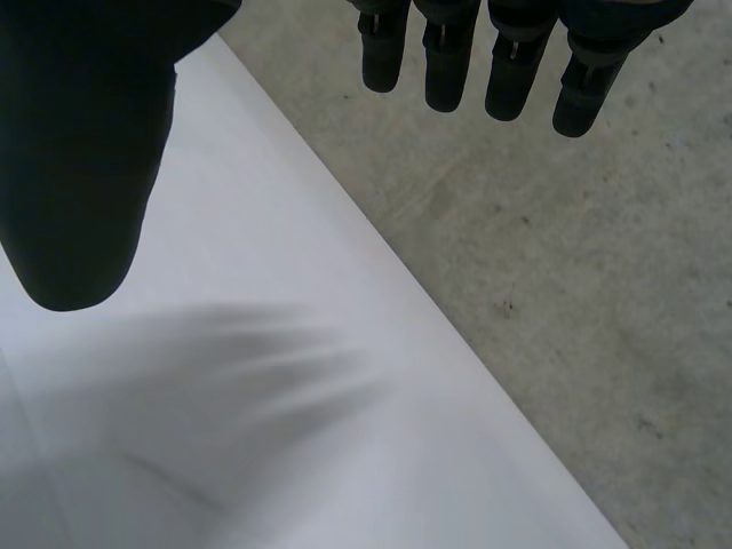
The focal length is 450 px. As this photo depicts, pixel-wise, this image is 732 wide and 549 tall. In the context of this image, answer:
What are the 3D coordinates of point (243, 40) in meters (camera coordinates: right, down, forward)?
(-0.224, -0.434, 0.843)

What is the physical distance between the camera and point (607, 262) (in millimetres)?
552

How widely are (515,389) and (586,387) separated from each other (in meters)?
0.085

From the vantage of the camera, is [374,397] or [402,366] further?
[402,366]

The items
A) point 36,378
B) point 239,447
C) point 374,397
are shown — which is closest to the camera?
point 36,378

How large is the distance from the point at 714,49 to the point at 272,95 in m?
0.638

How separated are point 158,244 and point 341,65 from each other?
1.969 feet

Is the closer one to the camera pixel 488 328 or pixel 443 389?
pixel 443 389

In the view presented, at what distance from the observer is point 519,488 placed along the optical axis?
15.21 inches

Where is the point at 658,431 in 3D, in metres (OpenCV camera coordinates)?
(0.343, 0.187, 0.517)

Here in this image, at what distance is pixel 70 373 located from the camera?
155 millimetres

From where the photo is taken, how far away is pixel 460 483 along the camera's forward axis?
30.9 cm

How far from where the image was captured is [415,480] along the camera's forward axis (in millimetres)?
269

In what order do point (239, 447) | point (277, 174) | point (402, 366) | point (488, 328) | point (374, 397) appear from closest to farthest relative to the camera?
point (239, 447) < point (374, 397) < point (402, 366) < point (277, 174) < point (488, 328)

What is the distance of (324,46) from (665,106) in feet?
1.698

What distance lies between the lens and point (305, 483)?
201 millimetres

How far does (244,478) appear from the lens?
17.9 cm

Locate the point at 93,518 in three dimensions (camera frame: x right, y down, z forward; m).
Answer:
(-0.078, 0.072, 0.130)

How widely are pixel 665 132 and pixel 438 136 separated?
28.2 cm

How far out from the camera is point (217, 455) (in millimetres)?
177

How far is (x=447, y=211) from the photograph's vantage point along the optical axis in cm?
64.7

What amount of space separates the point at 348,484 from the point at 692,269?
49.6 centimetres

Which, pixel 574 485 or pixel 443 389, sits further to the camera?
pixel 574 485
